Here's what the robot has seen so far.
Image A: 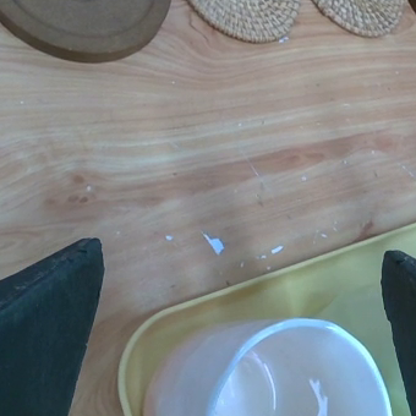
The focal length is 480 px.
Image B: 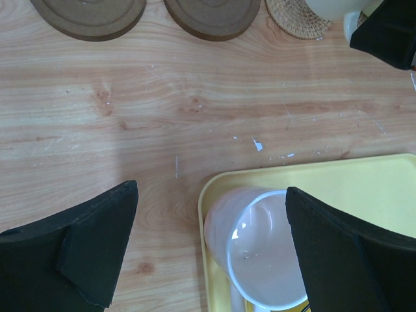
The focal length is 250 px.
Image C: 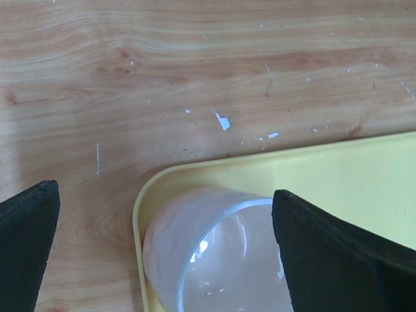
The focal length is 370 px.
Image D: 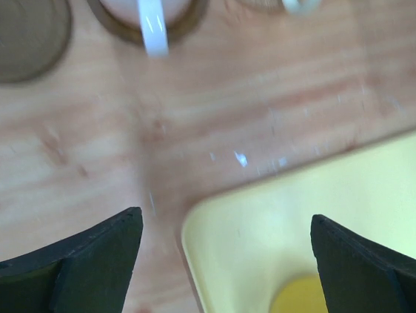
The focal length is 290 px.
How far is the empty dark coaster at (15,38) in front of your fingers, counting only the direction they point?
Around 15.5 cm to go.
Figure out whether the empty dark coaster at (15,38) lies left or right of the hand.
Left, I think.
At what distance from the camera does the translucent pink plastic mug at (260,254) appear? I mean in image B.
It's roughly 26.3 cm from the lens.
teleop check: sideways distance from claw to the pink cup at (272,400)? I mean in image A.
1.7 cm to the right, roughly.
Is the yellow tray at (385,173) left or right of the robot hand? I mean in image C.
Right!
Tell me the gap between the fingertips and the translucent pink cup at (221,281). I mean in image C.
My estimate: 13.7 cm.
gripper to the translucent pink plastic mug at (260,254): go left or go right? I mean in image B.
Hmm, right.
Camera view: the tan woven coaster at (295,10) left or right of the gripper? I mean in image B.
Right.
